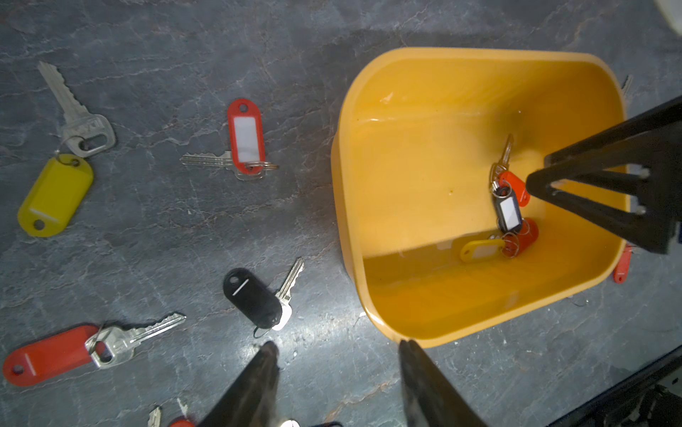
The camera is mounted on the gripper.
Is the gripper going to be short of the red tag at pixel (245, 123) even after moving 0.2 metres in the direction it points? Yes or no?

No.

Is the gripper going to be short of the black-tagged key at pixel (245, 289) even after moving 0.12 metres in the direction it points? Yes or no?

No.

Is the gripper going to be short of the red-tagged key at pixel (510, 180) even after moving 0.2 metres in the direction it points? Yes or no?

No.

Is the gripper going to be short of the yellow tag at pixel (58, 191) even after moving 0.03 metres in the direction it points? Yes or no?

Yes.

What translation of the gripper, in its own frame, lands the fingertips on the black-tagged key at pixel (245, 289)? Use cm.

Left 6.7 centimetres, down 3.4 centimetres, forward 6.8 centimetres.

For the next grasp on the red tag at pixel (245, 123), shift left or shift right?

Left.

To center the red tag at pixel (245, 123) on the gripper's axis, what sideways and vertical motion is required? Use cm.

Left 6.6 centimetres, up 6.6 centimetres.

